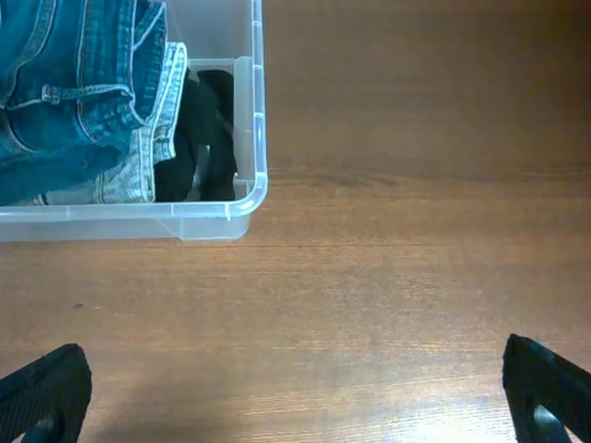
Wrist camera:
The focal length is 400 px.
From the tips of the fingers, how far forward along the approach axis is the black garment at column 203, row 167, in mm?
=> 301
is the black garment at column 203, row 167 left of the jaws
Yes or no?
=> Yes.
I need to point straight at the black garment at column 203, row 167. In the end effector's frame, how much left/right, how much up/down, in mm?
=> left 74, down 44
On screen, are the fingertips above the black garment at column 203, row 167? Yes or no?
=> No.
